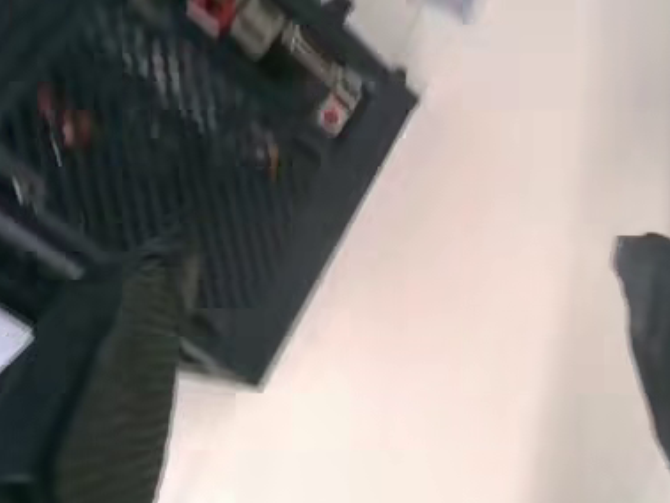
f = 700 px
ok so pixel column 325, row 116 and pixel column 45, row 176, which one is further away from the camera in this shot Answer: Pixel column 325, row 116
Do you think pixel column 119, row 298 or pixel column 9, row 135 is closer to the camera? Answer: Pixel column 119, row 298
Compute the depth of pixel column 112, row 346 in camera coordinates. Round it. Answer: 3 inches
Quick one: depth of pixel column 105, row 367? Round it. Answer: 3 inches
